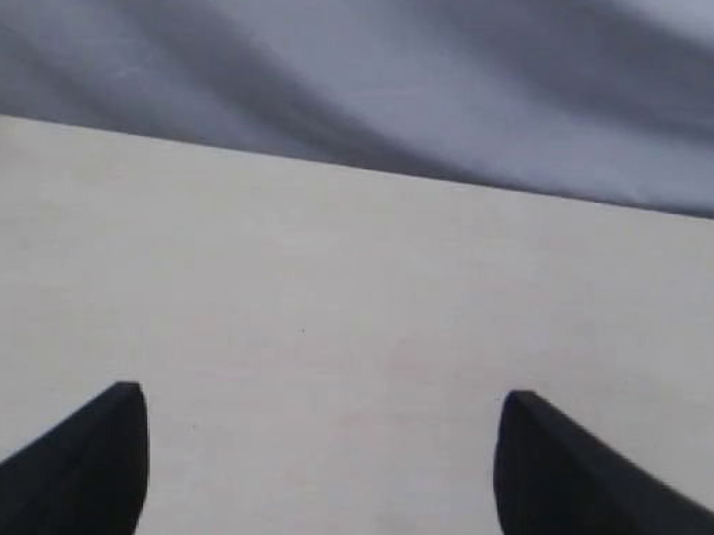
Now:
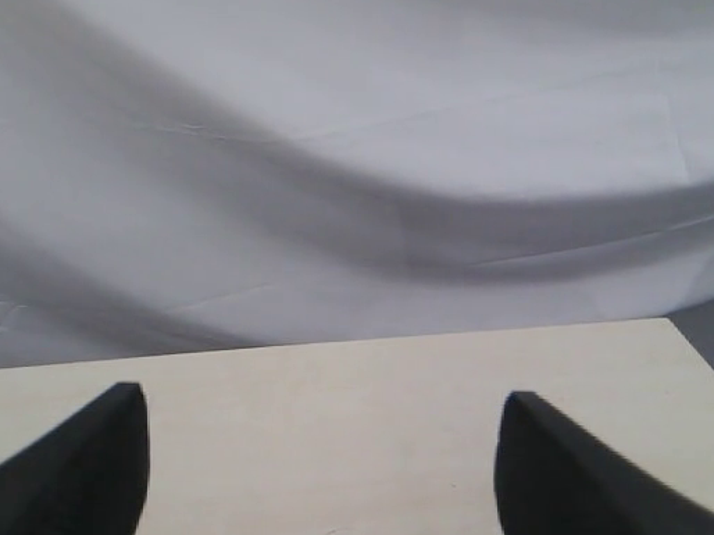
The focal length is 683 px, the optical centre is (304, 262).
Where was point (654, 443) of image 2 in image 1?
out of view
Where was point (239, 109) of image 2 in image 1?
out of view
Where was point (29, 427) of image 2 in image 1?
[196, 207]
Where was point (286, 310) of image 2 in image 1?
[433, 116]
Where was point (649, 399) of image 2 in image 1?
out of view
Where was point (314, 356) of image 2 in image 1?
[485, 196]
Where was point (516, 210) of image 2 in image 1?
out of view
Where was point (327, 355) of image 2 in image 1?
[499, 198]
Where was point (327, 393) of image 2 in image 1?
[495, 242]
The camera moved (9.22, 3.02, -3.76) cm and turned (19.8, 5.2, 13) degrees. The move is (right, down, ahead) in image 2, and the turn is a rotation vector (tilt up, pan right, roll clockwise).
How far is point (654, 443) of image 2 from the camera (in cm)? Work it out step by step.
Same point in image 1: out of view, so can't triangulate
Depth by eye ≈ 49.6 cm
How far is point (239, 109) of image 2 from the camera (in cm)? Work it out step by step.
Same point in image 1: out of view, so can't triangulate
Depth by eye ≈ 74.9 cm
